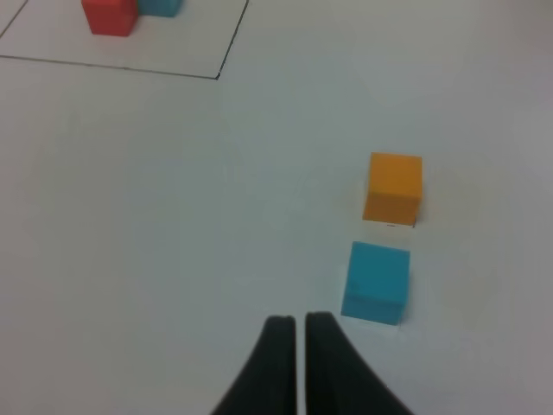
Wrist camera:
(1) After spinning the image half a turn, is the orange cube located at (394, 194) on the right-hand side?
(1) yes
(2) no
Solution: (2) no
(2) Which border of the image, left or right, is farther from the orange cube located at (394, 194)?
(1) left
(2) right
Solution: (1) left
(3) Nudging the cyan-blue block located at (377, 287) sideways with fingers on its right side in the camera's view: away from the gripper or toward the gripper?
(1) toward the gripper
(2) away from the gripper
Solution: (1) toward the gripper
